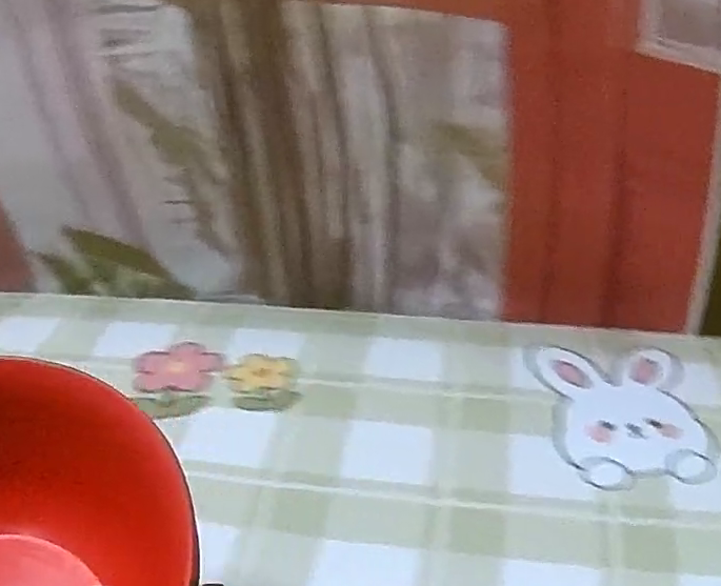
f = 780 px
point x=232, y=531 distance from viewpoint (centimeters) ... 28.3
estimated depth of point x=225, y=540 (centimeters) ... 27.9
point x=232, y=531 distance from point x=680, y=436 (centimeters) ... 19.5
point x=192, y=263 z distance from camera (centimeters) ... 46.0
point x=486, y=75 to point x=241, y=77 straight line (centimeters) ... 11.8
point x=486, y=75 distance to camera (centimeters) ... 35.6
